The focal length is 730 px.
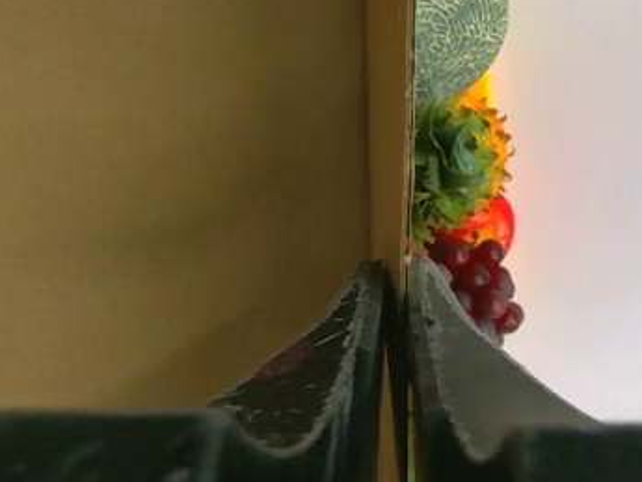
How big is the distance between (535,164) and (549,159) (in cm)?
1.4

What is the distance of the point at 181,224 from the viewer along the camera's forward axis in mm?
177

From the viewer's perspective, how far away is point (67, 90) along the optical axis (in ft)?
0.565

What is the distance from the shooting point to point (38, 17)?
0.170 metres

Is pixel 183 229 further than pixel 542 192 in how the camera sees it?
No

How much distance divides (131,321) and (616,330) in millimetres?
546

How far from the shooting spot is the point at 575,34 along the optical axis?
54.0 centimetres

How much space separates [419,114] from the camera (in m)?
0.427

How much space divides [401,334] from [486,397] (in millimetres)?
24

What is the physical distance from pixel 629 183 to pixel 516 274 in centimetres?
13.8

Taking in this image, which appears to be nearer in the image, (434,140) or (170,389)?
(170,389)

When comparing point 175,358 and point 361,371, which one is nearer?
point 361,371

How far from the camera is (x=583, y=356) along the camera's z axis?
2.155 ft

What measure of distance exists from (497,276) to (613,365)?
0.724 feet

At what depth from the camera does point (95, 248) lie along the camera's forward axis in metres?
0.178

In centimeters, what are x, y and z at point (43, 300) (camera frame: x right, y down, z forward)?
(-6.4, 1.3, 18.0)

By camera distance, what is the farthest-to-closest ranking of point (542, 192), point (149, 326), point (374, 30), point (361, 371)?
point (542, 192), point (149, 326), point (374, 30), point (361, 371)

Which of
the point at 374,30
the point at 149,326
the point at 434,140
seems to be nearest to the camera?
the point at 374,30

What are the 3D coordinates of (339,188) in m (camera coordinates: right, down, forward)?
(0.005, -0.013, 0.175)

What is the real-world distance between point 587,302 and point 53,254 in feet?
1.788

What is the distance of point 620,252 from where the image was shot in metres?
0.597

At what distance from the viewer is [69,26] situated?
170mm

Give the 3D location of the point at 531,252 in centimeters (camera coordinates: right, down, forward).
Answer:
(18.8, 1.0, 63.8)
